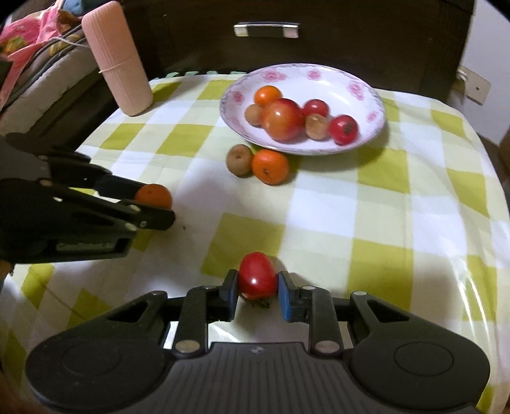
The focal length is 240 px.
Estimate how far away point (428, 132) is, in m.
0.226
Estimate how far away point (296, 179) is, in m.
0.221
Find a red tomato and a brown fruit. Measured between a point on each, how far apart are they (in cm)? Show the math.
Red tomato: at (257, 275), depth ≈ 13.8 cm
Brown fruit: at (239, 157), depth ≈ 21.3 cm
Gap in the image plane ≈ 9.2 cm
Depth gap = 21.3 - 13.8 = 7.5 cm
Total distance = √(gap in the image plane² + depth gap²) = √(9.2² + 7.5²) = 11.9 cm
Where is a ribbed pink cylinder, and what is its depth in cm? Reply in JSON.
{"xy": [114, 45], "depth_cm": 20.3}
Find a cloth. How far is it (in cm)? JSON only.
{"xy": [404, 217], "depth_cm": 18.5}
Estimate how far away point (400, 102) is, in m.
0.258
